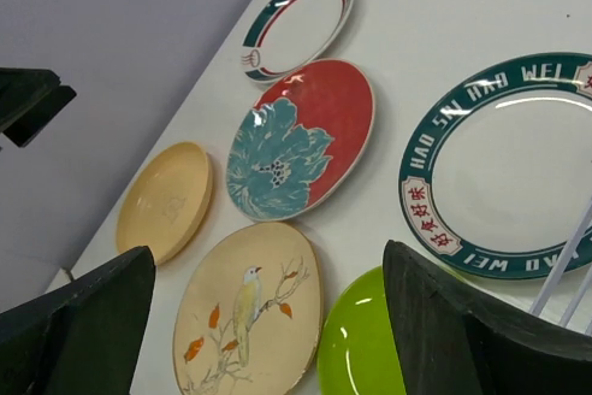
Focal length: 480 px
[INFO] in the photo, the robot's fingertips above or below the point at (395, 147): below
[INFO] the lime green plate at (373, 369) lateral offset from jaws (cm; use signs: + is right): +7.7
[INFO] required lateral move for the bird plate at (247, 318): left
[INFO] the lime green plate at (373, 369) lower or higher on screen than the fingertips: lower
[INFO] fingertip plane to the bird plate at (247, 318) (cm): 13.6
